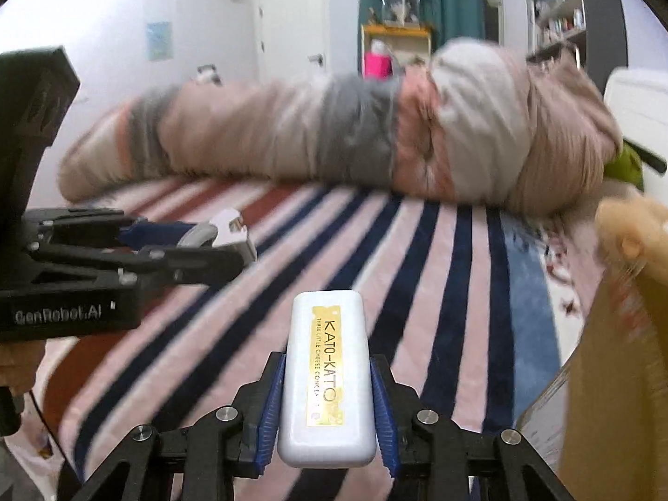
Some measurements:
How wide do my fingers need to spread to hold the white tin? Use a full sentence.
=> Edge to edge, the white tin spans 33 millimeters.
